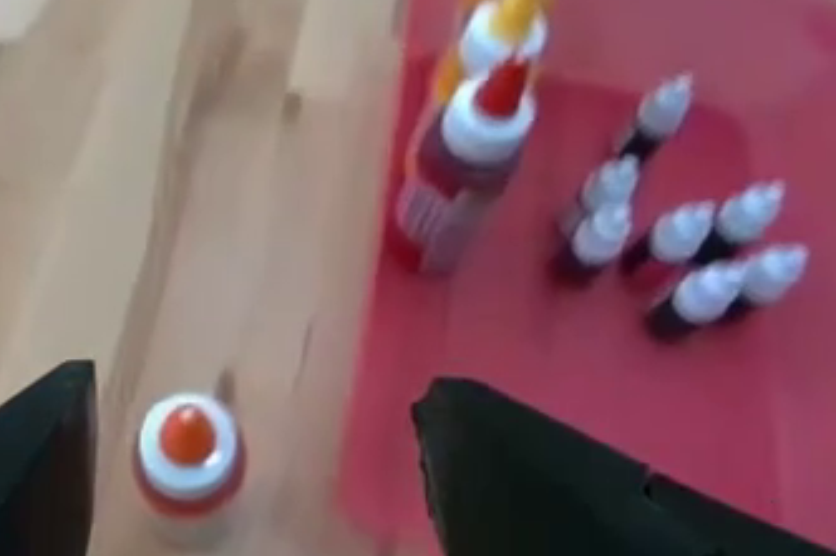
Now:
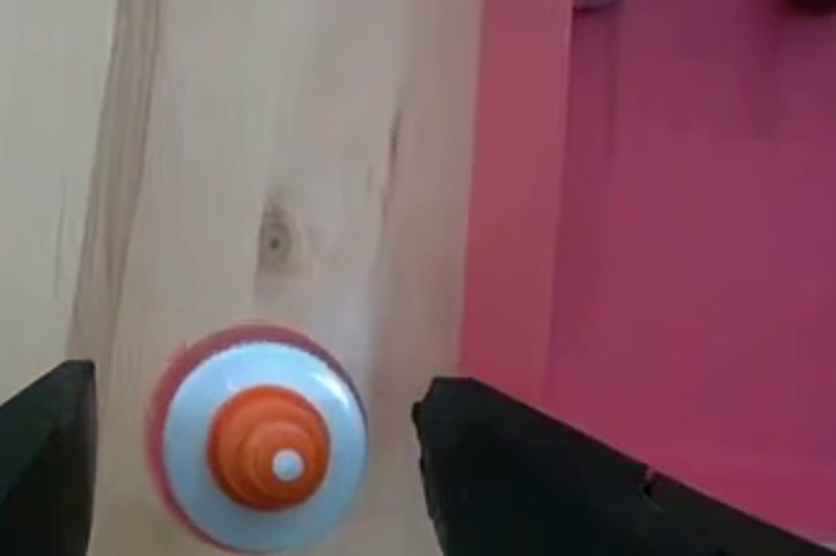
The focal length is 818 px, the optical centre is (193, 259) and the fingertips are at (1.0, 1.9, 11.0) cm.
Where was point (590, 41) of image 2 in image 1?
[432, 293]
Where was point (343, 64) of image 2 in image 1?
[279, 292]
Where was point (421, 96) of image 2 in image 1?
[326, 318]
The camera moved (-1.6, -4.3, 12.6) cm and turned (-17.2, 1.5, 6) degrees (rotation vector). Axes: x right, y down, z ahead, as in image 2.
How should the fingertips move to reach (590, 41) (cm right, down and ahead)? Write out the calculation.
Match in image 1: (432, 293)
Lens distortion: small
Corrected for the turn = (432, 293) rotated by (17.2, -1.5, -6) degrees = (407, 18)
Shift in x = 407 - 590 = -183 px
Pixels from centre = 407 - 193 = 214 px
Depth = (focal length * move right - pixels from centre * move ahead) / shift = (818 * (-1.6) - 214 * 12.6) / (-183) = (-1308.8 - 2696.4) / (-183) = -4005.2 / (-183) = 21.9 cm
Right of the camera = (x - centre x) * depth / focal length = (590 - 193) * 21.9 / 818 = 10.6 cm
Down from the camera = (y - centre y) * depth / focal length = (41 - 259) * 21.9 / 818 = -5.8 cm
Offset = (right, down, depth) - fingertips = (10.6, -5.8, 21.9) - (1.0, 1.9, 11.0) = (9.6, -7.7, 10.9) cm
Would closing now pinch that exact spot? no
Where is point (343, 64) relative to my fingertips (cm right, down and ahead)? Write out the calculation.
Match in image 1: (279, 292)
Lens distortion: small
Corrected for the turn = (279, 292) rotated by (17.2, -1.5, -6) degrees = (250, 34)
Shift in x = 250 - 343 = -93 px
Pixels from centre = 250 - 193 = 57 px
Depth = (focal length * move right - pixels from centre * move ahead) / shift = (818 * (-1.6) - 57 * 12.6) / (-93) = (-1308.8 - 718.2) / (-93) = -2027 / (-93) = 21.8 cm
Right of the camera = (x - centre x) * depth / focal length = (343 - 193) * 21.8 / 818 = 4.0 cm
Down from the camera = (y - centre y) * depth / focal length = (64 - 259) * 21.8 / 818 = -5.2 cm
Offset = (right, down, depth) - fingertips = (4.0, -5.2, 21.8) - (1.0, 1.9, 11.0) = (3.0, -7.1, 10.8) cm
Would closing now pinch that exact spot? no
